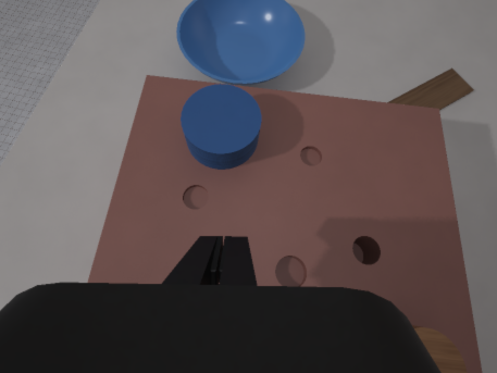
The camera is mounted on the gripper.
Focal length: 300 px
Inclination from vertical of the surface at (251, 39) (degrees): 90 degrees
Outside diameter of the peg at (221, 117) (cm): 4.6 cm
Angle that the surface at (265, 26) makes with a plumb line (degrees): 52 degrees
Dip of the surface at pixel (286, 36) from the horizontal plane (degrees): 48 degrees
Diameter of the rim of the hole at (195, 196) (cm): 1.5 cm
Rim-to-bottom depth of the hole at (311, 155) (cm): 0.4 cm
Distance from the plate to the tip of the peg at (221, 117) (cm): 2.3 cm
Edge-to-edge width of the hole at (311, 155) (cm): 1.4 cm
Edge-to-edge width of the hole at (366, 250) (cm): 1.6 cm
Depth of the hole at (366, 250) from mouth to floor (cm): 2.4 cm
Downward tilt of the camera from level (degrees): 71 degrees
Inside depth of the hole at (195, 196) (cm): 0.3 cm
